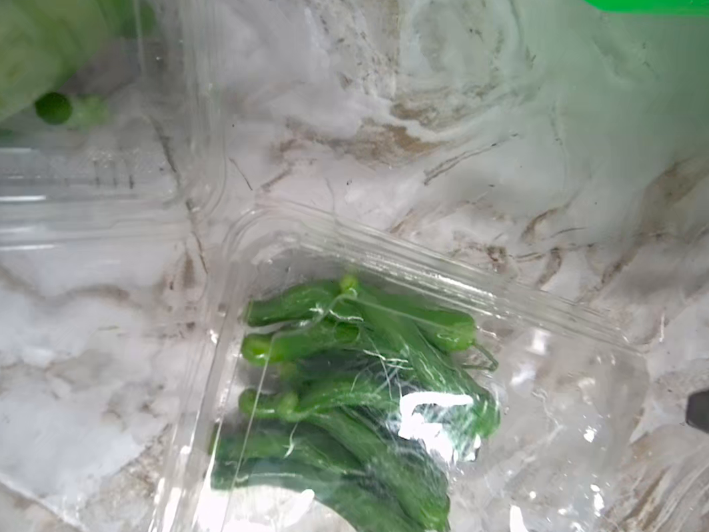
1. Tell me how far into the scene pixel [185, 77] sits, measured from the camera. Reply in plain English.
Pixel [185, 77] has a depth from the camera of 0.180 m.
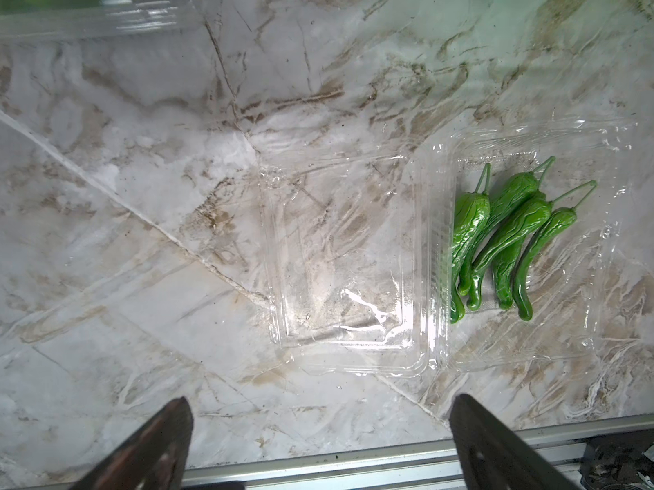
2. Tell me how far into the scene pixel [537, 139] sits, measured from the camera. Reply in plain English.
Pixel [537, 139] has a depth from the camera of 0.238 m.
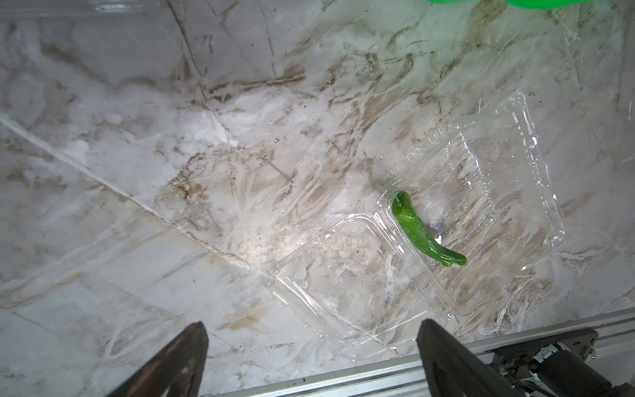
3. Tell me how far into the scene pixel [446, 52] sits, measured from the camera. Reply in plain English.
Pixel [446, 52] has a depth from the camera of 0.202 m.
